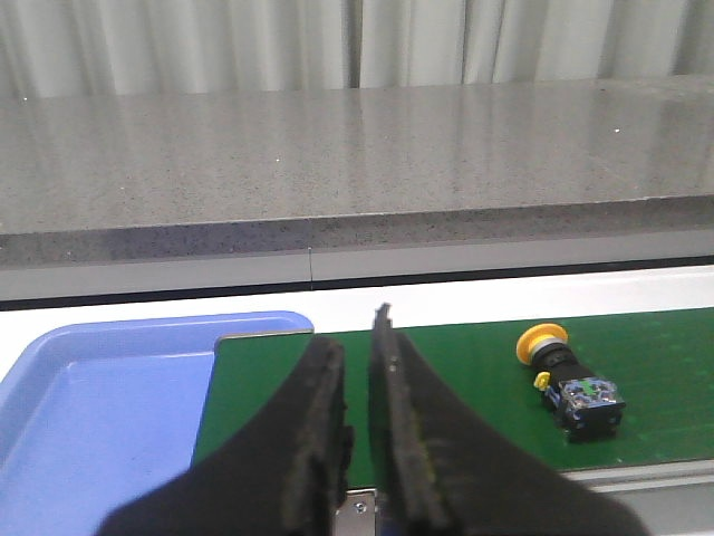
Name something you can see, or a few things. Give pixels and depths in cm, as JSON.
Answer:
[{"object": "button", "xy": [569, 379], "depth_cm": 35.9}, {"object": "blue tray", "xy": [100, 391], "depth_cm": 48.9}]

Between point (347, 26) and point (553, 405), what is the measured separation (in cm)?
97.1

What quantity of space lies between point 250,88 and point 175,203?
1.969 feet

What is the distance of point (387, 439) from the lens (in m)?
0.084

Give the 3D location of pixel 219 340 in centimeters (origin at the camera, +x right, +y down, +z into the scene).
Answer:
(-11.2, 7.8, 44.3)

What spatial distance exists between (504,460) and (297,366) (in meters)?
0.043

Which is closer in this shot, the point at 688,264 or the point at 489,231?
the point at 489,231

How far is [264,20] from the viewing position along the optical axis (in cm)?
108.9

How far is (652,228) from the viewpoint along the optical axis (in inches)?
24.91

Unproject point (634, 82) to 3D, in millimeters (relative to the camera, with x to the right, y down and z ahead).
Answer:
(570, -332, 1139)

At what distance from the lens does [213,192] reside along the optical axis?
2.146 feet

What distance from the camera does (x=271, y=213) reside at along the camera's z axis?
601mm

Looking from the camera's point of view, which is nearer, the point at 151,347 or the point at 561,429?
the point at 561,429

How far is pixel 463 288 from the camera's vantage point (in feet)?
2.072

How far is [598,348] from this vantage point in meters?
0.421

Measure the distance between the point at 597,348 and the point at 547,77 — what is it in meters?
1.011

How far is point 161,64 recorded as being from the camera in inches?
43.97

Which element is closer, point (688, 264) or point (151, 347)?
point (151, 347)
